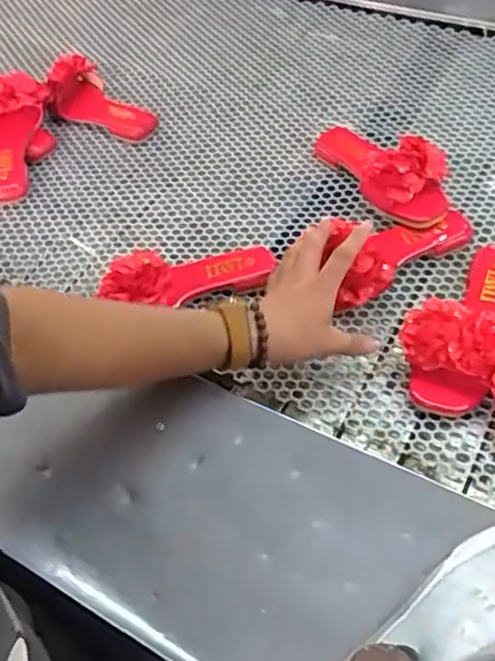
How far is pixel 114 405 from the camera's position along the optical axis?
0.676 meters

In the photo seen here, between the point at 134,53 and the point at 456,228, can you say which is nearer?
the point at 456,228

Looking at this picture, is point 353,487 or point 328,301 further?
point 328,301

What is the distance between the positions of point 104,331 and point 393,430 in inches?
12.10

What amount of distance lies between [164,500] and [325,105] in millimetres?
715

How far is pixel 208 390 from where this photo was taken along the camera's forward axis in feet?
2.126

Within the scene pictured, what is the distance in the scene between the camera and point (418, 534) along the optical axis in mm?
548

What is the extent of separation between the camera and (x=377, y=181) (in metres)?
0.810

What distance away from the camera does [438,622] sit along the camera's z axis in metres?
0.501

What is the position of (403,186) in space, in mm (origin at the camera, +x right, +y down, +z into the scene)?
(188, -174, 796)

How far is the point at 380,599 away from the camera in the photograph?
0.527m

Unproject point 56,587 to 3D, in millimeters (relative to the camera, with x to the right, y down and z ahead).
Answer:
(-167, 225, 552)

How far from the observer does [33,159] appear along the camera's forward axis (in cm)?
98.2

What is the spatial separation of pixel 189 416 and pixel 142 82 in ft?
2.443

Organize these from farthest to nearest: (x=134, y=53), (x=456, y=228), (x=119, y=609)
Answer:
(x=134, y=53) → (x=456, y=228) → (x=119, y=609)

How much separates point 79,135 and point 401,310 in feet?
1.954

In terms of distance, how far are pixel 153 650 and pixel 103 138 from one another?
2.527 ft

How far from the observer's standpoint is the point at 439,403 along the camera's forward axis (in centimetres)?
68.3

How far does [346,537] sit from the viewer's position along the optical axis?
559 mm

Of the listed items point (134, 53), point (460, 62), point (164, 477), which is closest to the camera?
point (164, 477)

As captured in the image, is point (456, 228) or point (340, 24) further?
point (340, 24)

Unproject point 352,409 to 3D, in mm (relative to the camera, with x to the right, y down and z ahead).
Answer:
(112, 84, 684)

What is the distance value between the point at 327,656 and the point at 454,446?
246 mm
